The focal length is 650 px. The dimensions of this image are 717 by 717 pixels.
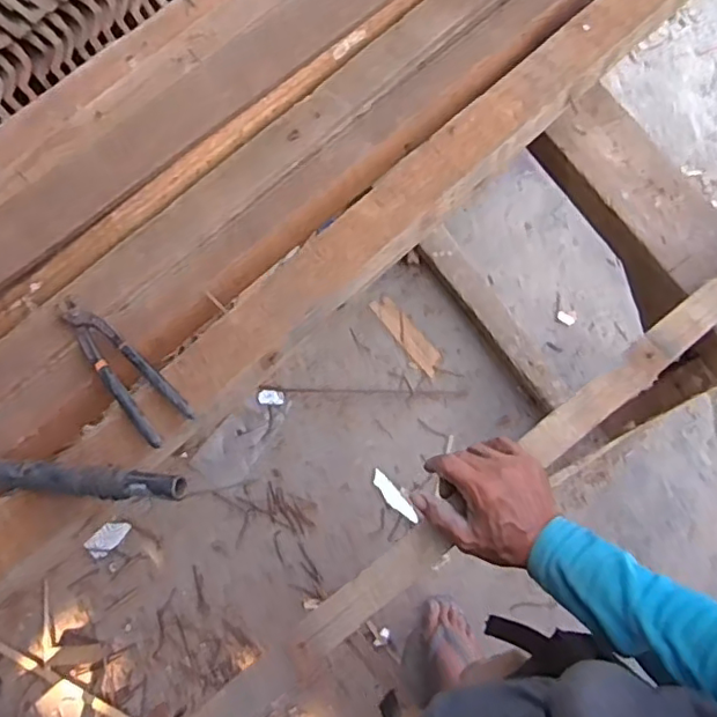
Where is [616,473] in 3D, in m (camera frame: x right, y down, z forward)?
(0.573, 0.255, 1.435)

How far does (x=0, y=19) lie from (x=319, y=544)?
49.60 inches

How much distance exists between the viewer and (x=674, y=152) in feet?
5.543

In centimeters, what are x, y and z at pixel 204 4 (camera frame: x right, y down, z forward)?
(-18.5, -42.4, 77.5)

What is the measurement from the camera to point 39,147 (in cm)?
71.8

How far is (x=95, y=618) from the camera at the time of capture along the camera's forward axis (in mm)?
1378

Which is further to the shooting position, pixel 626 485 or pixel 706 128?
pixel 706 128

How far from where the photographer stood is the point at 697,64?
1.790 metres

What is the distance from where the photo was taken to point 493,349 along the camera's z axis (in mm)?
1473

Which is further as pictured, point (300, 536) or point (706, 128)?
point (706, 128)

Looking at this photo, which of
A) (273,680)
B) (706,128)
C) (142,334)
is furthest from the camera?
(706,128)

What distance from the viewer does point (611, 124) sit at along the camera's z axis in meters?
0.812

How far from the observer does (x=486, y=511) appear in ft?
1.883

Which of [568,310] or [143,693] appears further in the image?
[568,310]

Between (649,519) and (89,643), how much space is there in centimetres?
121.6

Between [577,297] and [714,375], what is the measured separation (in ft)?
2.611

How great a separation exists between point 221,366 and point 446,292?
38.05 inches

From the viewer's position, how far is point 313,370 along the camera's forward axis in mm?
1513

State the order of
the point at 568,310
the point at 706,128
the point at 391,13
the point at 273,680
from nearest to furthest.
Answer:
1. the point at 273,680
2. the point at 391,13
3. the point at 568,310
4. the point at 706,128

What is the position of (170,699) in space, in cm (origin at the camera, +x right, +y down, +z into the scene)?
(-38.3, 69.4, 132.0)

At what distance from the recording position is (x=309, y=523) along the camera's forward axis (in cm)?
142.1

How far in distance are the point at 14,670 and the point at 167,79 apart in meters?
1.265

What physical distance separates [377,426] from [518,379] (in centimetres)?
33.5
